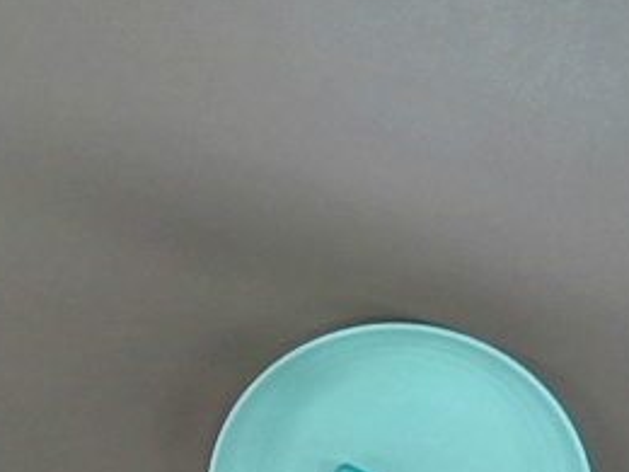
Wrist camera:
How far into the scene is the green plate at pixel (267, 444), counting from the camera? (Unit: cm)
49 cm.
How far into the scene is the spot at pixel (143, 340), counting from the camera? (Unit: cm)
50 cm.
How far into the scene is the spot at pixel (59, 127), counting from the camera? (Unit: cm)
49 cm.
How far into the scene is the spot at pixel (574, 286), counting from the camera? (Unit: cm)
47 cm.
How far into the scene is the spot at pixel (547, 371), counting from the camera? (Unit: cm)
48 cm.
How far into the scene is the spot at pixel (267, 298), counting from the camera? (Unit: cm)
49 cm.
